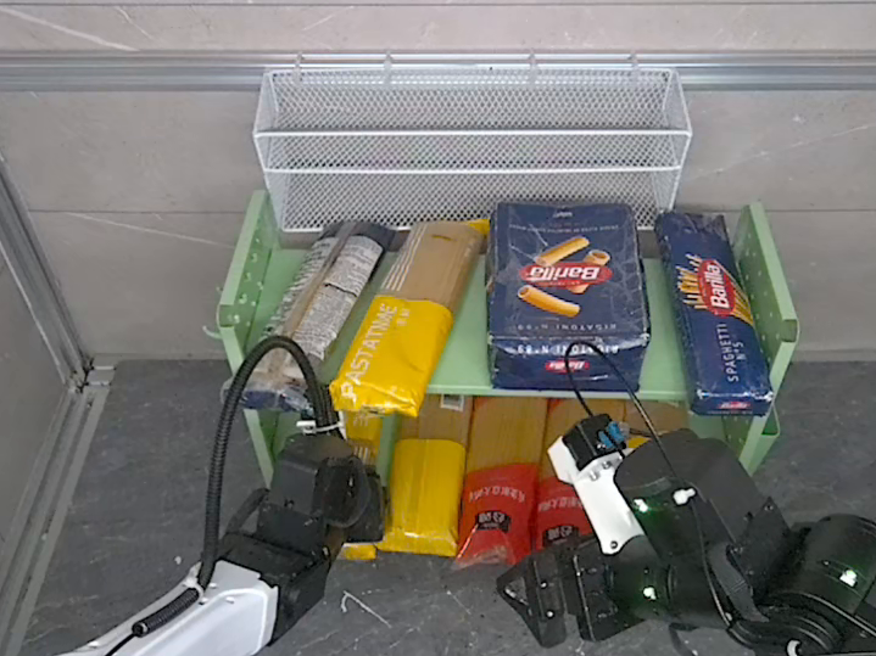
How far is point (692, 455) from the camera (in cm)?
50.5
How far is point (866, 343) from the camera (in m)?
1.255
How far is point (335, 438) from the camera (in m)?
0.778
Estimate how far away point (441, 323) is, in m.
0.851
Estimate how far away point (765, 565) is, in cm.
50.8
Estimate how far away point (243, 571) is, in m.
0.638
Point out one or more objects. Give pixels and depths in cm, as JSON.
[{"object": "blue Barilla pasta bag", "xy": [565, 285], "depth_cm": 82.7}, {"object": "blue Barilla spaghetti box", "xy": [717, 318], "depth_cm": 83.2}]
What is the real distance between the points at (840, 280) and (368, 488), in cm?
72.9
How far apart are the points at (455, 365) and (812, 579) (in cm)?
45.0
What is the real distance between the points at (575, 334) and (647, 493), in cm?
29.9
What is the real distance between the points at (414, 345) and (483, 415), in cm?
17.2
